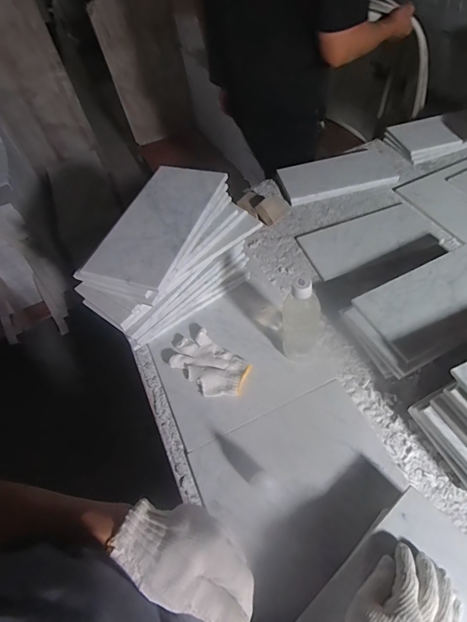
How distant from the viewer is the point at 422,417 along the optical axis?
1.855 ft

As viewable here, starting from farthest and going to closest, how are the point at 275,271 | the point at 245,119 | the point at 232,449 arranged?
1. the point at 245,119
2. the point at 275,271
3. the point at 232,449

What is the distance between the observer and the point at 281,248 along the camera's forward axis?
2.895 ft

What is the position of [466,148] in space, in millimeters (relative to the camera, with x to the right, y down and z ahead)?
(670, -466, 1016)

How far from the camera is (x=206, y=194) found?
0.672m

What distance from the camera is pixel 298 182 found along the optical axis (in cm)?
101.8

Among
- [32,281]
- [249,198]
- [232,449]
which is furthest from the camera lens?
[32,281]

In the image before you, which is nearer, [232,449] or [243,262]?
[232,449]

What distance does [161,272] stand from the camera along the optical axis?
568 millimetres

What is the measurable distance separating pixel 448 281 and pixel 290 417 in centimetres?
39.4

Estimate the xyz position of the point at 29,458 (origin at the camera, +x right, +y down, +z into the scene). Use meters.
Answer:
(-1.076, 0.778, 1.870)

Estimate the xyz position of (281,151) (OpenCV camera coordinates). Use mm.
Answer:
(163, -538, 1197)

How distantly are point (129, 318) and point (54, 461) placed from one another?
5.576 feet

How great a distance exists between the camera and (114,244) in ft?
2.043

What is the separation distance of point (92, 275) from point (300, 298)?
1.139ft

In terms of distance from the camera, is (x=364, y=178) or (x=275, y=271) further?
(x=364, y=178)

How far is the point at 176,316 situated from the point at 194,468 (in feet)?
0.992

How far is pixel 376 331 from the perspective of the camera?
640 mm

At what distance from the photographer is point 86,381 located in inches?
75.57

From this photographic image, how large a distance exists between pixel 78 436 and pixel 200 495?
5.450 ft

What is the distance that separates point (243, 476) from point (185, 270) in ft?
1.247

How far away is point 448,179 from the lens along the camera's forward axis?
939 mm

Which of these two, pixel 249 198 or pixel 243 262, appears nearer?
pixel 243 262
